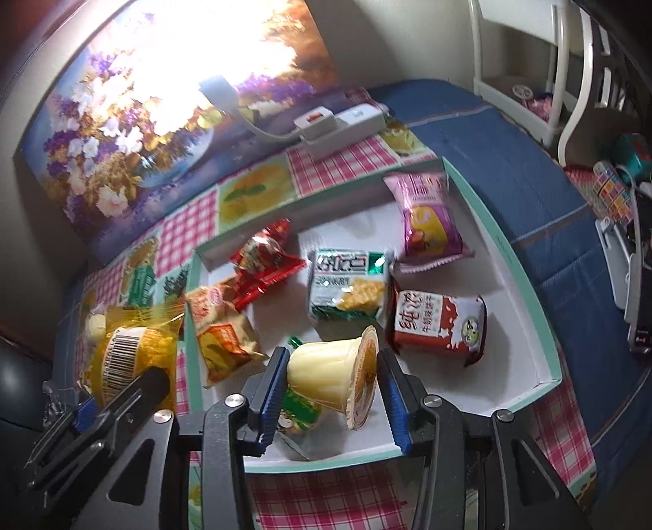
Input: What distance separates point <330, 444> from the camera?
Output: 16.7 centimeters
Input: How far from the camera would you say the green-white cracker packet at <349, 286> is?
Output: 18.5 centimeters
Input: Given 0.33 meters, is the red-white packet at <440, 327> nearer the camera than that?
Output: yep
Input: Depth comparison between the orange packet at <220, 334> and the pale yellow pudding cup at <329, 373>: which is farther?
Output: the orange packet
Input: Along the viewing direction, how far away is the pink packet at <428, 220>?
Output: 17.8 centimeters
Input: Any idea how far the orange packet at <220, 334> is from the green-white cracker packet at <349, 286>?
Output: 11.1 centimeters
